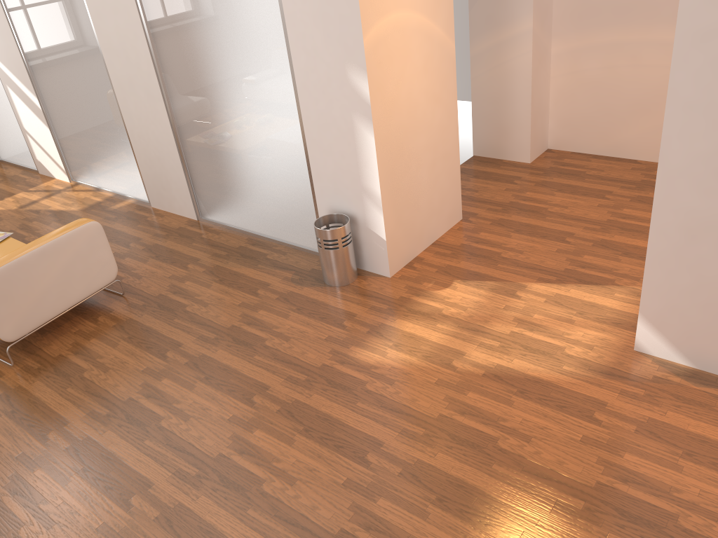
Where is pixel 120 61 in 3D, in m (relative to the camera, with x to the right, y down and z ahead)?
(-1.98, -1.73, 5.17)

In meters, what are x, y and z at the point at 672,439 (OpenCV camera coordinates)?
(1.44, 0.78, 2.86)

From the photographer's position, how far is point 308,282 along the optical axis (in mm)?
4449

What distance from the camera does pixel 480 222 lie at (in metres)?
4.92

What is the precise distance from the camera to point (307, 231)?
4.73m

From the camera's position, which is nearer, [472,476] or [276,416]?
[472,476]

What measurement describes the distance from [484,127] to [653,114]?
1.46 meters

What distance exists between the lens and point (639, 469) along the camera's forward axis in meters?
2.74

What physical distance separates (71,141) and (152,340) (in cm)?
341

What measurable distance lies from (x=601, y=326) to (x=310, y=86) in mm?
2311

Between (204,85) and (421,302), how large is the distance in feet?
7.64

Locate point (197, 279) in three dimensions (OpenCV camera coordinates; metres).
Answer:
(-1.22, 0.08, 4.68)

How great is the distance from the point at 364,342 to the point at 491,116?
9.95 ft

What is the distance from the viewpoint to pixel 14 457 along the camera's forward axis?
10.8ft

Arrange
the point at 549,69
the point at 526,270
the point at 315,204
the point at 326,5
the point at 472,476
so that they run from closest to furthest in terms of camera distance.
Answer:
the point at 472,476 → the point at 326,5 → the point at 526,270 → the point at 315,204 → the point at 549,69

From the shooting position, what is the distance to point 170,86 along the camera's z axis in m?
4.94

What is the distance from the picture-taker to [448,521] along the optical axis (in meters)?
2.63

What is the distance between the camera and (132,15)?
478 centimetres

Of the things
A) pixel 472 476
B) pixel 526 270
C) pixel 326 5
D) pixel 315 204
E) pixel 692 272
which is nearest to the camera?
pixel 472 476

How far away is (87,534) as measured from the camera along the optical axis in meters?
2.80

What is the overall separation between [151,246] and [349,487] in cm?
320

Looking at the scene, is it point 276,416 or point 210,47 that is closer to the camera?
point 276,416

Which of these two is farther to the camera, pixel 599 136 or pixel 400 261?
pixel 599 136
